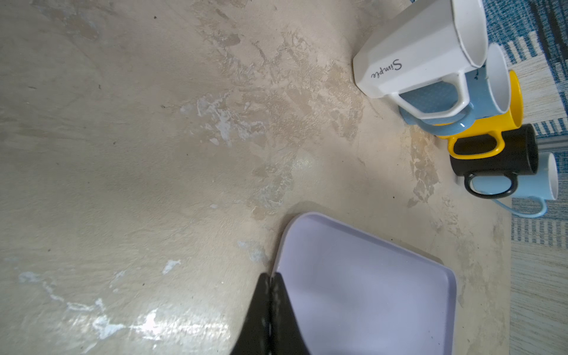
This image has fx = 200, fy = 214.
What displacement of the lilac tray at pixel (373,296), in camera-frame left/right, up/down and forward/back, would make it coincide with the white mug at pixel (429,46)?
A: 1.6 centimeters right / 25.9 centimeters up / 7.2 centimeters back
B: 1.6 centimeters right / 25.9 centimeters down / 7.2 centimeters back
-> A
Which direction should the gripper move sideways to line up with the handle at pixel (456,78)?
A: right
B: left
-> A
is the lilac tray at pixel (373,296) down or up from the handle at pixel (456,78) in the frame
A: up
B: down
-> B
